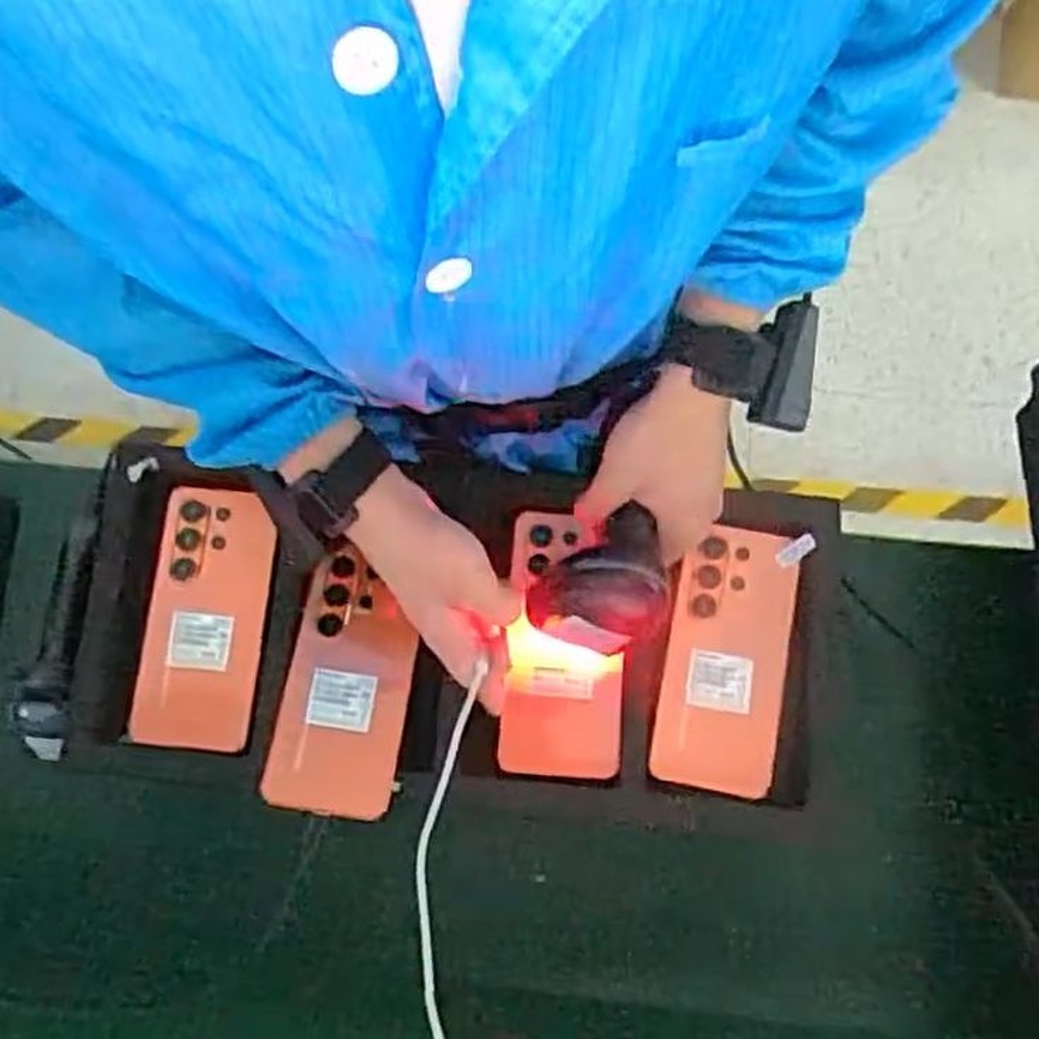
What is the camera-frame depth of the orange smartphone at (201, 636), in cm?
63.6
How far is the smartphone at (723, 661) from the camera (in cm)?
63.1
